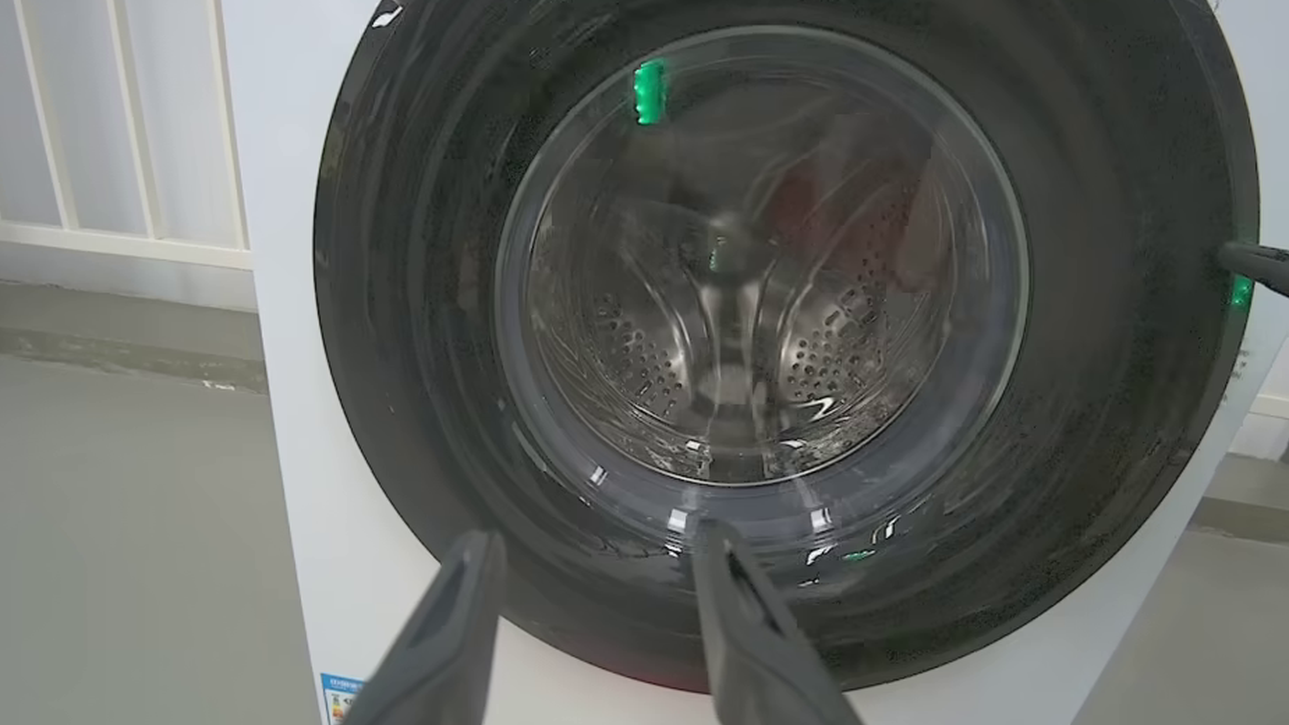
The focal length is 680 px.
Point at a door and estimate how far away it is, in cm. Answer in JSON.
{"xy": [396, 283], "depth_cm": 36.2}
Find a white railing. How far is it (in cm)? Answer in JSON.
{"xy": [36, 75], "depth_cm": 108.1}
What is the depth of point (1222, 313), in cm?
30.0
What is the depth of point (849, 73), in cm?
31.4
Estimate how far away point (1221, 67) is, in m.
0.264
